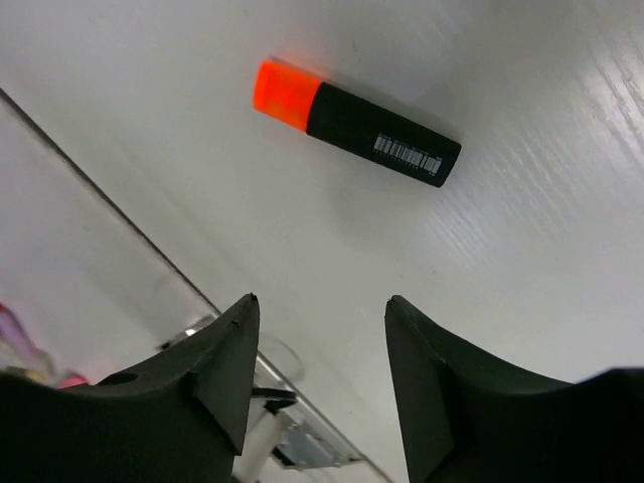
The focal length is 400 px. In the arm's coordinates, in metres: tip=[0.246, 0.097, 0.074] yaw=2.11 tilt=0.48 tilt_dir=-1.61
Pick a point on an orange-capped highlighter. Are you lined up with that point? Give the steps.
Orange-capped highlighter: at (289, 95)
Where the gripper would land: (388, 199)
Offset right in the picture ≈ -0.050 m
Offset up in the picture ≈ 0.054 m
Picture right, in the arm's axes = (cos(yaw), sin(yaw)) = (cos(2.11), sin(2.11)) = (-0.513, 0.858)
Picture up, in the arm's axes = (-sin(yaw), cos(yaw)) = (-0.858, -0.513)
Move = offset right × picture right + offset up × picture up = -0.050 × (-0.513, 0.858) + 0.054 × (-0.858, -0.513) = (-0.021, -0.071) m
Goal = tip + move = (0.246, 0.097) + (-0.021, -0.071) = (0.225, 0.026) m
Distance to move = √((-0.021)² + (-0.071)²) = 0.074 m
Lined up (within 0.02 m)? 0.074 ≥ 0.02, so no
